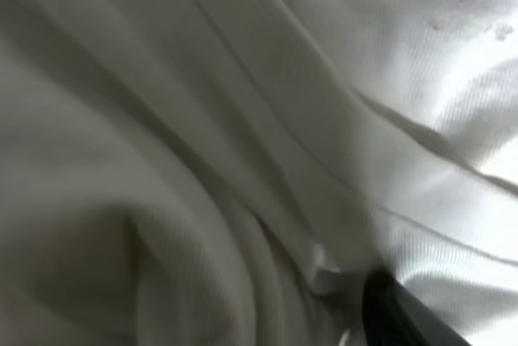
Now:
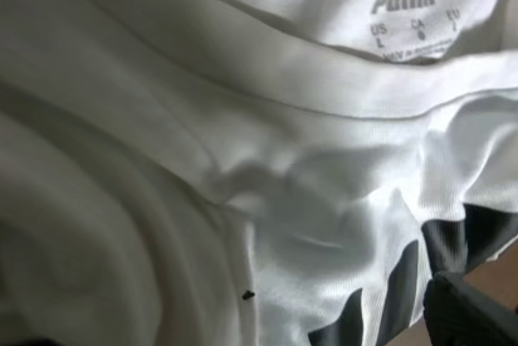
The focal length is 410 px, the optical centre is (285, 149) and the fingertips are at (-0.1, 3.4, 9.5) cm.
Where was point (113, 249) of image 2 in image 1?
[238, 322]
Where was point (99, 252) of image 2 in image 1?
[227, 320]
